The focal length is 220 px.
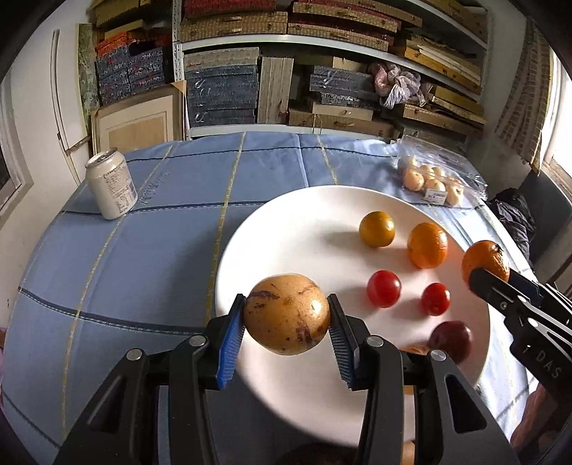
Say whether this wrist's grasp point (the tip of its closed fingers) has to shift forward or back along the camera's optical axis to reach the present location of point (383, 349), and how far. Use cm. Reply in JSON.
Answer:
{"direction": "back", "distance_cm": 6.1}

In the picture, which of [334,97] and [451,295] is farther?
[334,97]

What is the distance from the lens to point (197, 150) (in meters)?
0.381

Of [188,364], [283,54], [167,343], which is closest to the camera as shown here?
[188,364]

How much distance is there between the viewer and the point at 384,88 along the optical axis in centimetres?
85.5

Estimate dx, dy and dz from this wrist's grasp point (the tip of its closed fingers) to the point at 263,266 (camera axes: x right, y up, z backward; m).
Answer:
(-0.021, 0.015, -0.060)

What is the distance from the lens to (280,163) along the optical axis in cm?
35.0

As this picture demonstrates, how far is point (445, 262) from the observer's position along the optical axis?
0.659 ft

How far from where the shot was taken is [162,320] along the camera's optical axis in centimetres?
16.1

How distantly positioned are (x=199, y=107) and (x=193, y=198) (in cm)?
102.5

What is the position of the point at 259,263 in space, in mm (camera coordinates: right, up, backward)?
(-24, -17, -189)

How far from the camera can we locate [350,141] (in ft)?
1.401

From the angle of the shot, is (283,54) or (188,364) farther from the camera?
(283,54)

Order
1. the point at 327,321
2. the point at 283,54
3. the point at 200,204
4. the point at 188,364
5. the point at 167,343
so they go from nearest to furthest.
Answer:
the point at 188,364, the point at 327,321, the point at 167,343, the point at 200,204, the point at 283,54

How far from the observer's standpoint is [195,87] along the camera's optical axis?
0.870m

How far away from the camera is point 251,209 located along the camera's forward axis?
0.266 m

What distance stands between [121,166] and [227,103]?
3.288ft

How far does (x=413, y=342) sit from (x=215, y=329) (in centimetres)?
16.3

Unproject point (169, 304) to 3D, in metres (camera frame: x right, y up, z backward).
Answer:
(-0.106, -0.055, -0.172)

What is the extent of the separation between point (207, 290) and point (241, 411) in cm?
10.8

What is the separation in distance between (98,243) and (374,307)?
1.079 ft

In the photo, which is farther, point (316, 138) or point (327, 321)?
point (316, 138)

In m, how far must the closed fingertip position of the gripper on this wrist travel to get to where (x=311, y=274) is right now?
0.072

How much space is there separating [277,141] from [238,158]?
9.9cm

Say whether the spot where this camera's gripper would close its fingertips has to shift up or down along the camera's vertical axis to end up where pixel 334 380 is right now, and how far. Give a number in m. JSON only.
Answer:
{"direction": "down", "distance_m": 0.063}

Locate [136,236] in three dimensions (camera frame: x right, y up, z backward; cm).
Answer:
(-18.5, 0.9, -22.3)

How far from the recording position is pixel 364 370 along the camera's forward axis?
0.065m
